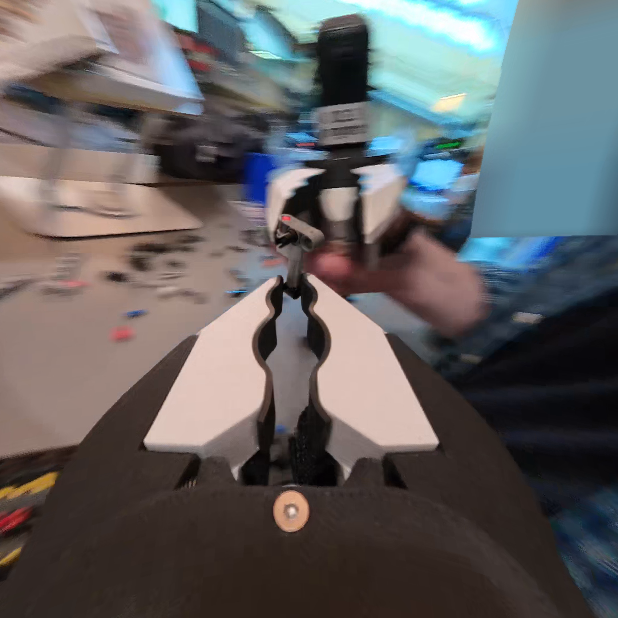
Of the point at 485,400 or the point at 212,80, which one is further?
the point at 212,80

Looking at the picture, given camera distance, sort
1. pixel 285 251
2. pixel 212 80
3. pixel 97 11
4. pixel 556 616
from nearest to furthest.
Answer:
pixel 556 616 < pixel 285 251 < pixel 97 11 < pixel 212 80

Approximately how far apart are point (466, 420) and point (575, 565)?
19.2 cm

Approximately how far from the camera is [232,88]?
2.081ft

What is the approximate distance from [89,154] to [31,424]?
610 mm

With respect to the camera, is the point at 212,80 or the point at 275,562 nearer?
the point at 275,562

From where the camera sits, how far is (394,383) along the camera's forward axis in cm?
7.9

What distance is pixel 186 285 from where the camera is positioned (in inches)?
14.07

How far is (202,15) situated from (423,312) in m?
0.923

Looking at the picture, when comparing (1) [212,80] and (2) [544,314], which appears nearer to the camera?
(2) [544,314]

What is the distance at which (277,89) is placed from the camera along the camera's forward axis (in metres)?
0.734

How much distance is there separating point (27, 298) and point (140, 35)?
368 millimetres

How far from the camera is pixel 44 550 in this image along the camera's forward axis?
0.046 metres

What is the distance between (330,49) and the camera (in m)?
0.201

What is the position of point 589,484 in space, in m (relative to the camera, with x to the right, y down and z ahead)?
(0.172, 0.108, 0.190)

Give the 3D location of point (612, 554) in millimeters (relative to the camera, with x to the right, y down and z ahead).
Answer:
(159, 129, 164)

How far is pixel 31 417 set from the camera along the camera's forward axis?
0.599 ft

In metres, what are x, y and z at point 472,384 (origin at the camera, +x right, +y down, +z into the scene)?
(0.170, 0.080, 0.317)

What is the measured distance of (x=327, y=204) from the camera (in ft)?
0.756

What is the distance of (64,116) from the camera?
0.310 m

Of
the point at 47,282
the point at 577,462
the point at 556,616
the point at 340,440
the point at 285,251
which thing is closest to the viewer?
the point at 556,616

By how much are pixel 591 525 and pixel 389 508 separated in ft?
0.699

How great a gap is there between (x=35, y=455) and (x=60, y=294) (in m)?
0.176
